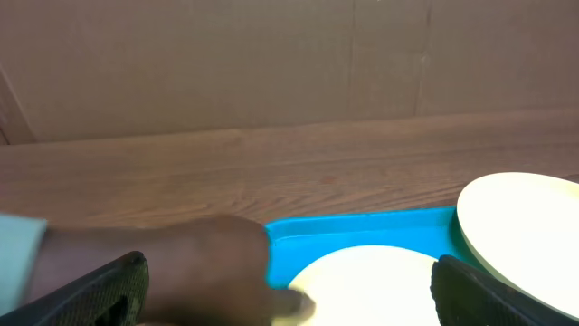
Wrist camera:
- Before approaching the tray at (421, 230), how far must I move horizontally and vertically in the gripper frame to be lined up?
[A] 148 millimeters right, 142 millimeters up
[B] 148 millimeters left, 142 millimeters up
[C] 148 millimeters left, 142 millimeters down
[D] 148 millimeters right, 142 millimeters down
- D
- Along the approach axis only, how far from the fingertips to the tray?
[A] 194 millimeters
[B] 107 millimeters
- A
